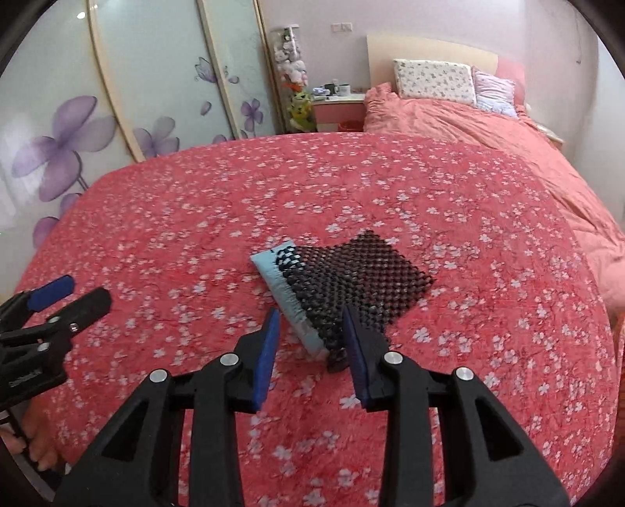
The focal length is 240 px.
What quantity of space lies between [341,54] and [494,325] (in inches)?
87.36

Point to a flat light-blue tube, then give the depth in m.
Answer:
(277,280), 0.165 m

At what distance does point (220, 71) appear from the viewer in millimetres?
1089

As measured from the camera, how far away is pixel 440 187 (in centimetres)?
24.6

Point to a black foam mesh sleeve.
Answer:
[359,280]

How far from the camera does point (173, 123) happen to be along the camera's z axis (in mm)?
920

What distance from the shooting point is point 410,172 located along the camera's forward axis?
0.889ft

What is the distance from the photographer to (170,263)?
0.710ft

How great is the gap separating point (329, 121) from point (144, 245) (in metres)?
1.83

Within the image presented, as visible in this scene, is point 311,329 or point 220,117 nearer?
point 311,329

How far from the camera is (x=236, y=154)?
37.4cm

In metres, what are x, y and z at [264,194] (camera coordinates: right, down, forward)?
(-0.057, -0.069, 0.272)

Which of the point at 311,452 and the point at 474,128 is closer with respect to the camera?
the point at 311,452

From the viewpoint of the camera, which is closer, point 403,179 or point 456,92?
point 403,179

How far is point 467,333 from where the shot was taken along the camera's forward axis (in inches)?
5.38

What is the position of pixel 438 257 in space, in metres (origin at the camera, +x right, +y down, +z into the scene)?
(0.104, 0.003, 0.183)

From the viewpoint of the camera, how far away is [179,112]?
3.065 feet

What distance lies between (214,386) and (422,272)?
0.15 metres

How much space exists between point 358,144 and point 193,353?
0.34 meters
